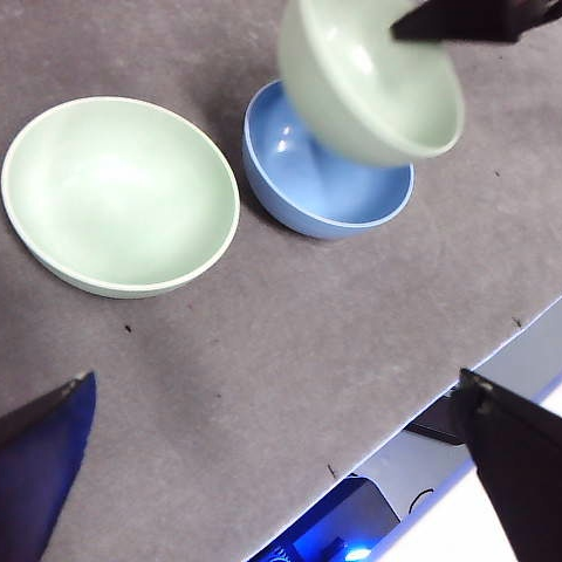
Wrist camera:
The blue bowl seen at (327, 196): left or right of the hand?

right

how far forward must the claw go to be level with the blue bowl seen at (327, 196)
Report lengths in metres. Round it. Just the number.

0.32

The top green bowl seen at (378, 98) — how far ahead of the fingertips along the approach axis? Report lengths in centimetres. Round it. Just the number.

31

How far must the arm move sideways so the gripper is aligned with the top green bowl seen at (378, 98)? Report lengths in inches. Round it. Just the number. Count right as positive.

3

